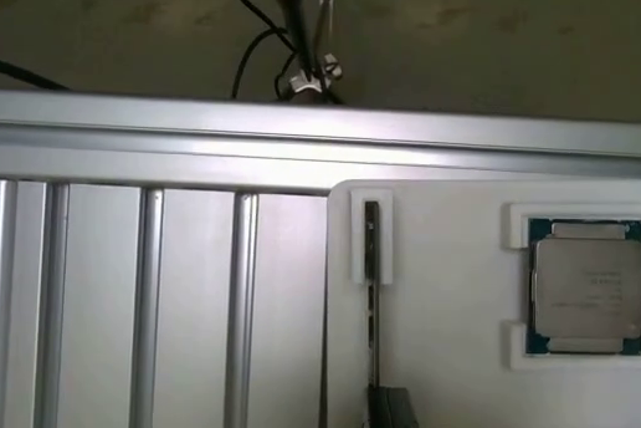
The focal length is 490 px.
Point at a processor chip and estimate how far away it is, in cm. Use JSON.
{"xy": [588, 263], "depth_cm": 18.5}
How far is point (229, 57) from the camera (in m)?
1.09
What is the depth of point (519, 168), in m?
0.21
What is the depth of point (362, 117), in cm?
20.7
